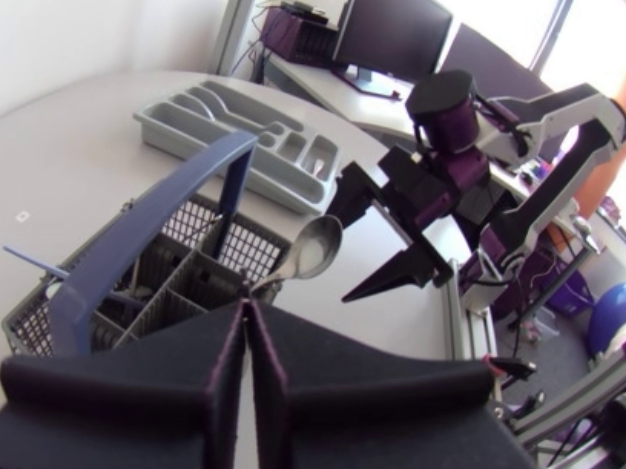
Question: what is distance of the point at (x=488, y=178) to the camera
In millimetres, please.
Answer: 336 millimetres from the camera.

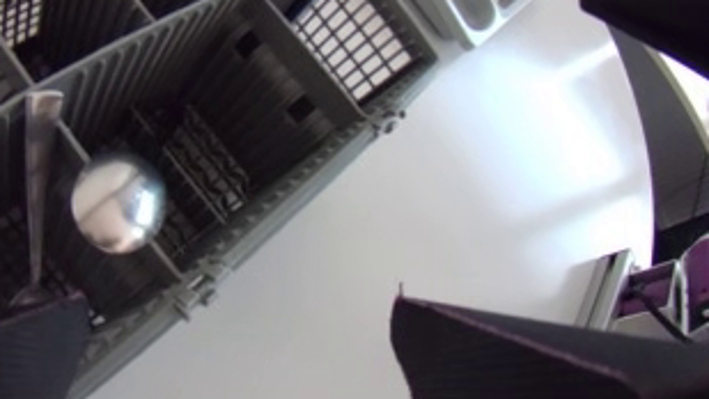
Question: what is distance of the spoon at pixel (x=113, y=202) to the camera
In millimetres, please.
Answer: 133 millimetres from the camera.

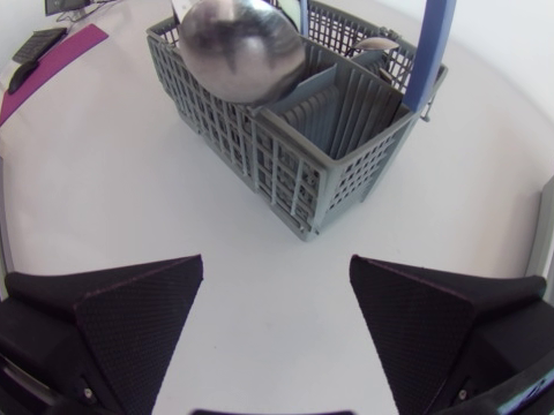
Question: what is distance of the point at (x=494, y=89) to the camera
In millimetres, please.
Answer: 339 millimetres from the camera.

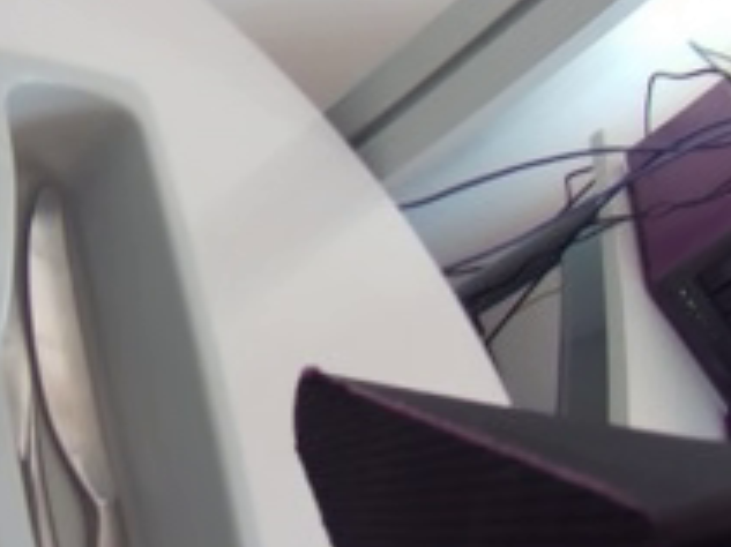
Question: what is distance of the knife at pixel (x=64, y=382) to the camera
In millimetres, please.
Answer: 256 millimetres from the camera.

